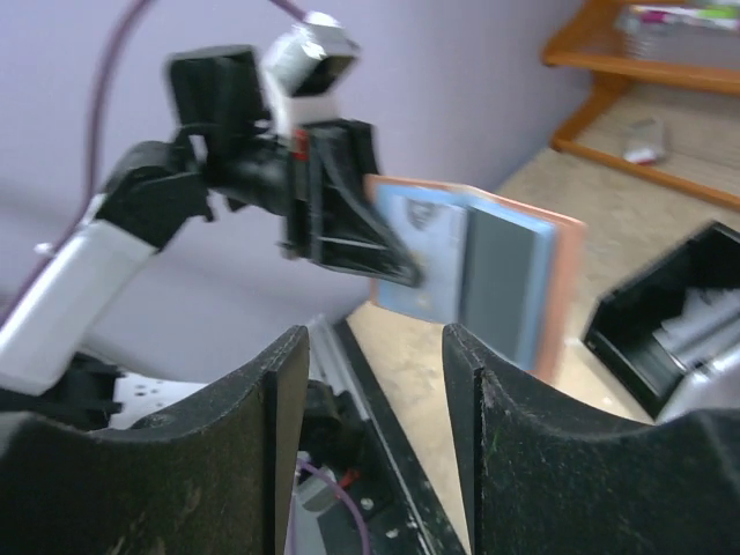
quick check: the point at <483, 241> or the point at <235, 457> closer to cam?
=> the point at <235, 457>
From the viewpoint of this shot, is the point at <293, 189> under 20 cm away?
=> no
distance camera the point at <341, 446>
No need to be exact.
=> roughly 60 cm
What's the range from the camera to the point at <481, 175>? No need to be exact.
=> roughly 81 cm
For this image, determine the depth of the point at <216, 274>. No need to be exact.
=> roughly 75 cm
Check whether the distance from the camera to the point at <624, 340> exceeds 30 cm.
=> yes
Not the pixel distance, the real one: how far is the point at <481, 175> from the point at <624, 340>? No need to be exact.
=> roughly 40 cm
